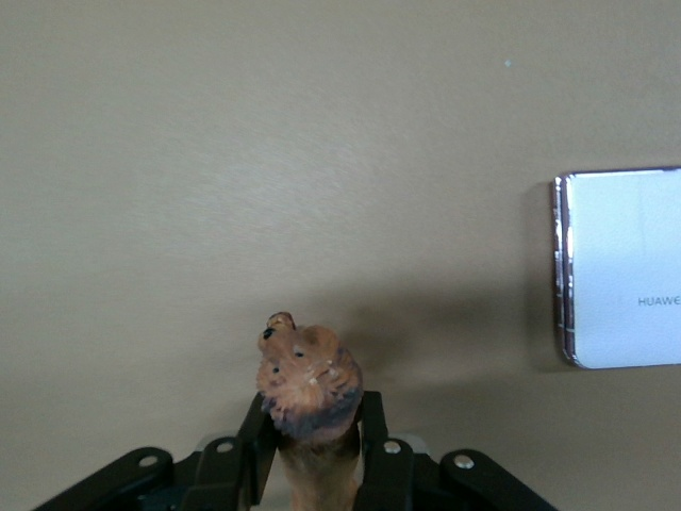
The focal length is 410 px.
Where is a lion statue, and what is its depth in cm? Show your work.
Pixel: (309, 392)
Edges: (265, 411), (356, 411)
Size in pixels = 356 - 265 = 91 px
Real size ~ 3.0 cm
Depth = focal length * real size / size in pixels = 410 * 3.0 / 91 = 13.5 cm
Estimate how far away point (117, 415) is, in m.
0.198
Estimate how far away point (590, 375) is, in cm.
18.7
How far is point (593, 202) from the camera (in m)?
0.170
